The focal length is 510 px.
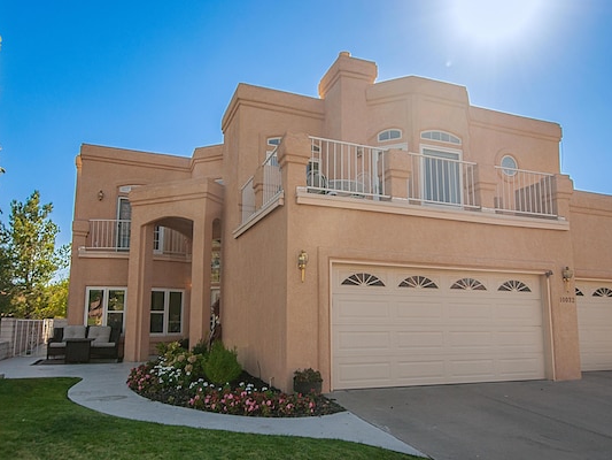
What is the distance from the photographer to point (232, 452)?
537 centimetres

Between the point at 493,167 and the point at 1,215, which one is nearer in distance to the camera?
the point at 493,167

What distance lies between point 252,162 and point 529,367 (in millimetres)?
8288

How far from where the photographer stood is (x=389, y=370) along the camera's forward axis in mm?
9088

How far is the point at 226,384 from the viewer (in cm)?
874

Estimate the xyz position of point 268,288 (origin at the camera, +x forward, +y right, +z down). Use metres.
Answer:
(9.72, -0.72, 1.10)

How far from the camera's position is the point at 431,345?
9.45 metres

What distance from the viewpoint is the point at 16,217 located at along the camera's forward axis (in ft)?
72.5

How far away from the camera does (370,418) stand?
7.03 metres

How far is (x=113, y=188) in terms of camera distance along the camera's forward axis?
19341mm

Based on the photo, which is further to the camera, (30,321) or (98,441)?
(30,321)

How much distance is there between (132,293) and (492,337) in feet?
33.2

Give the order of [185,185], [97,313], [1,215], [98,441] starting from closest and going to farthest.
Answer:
[98,441], [185,185], [97,313], [1,215]

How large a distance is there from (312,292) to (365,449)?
336 cm

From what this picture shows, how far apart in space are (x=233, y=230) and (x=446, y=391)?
706cm

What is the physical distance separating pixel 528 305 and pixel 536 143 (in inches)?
283

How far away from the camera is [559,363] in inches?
404

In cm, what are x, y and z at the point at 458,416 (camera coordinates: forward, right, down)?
(720, 219, 268)

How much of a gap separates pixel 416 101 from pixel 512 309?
241 inches

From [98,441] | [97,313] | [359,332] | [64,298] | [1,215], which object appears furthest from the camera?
[64,298]

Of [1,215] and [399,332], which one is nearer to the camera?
[399,332]

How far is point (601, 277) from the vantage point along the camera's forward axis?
1252 centimetres

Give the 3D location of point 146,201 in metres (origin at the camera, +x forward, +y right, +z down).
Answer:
(15.18, -4.68, -0.83)
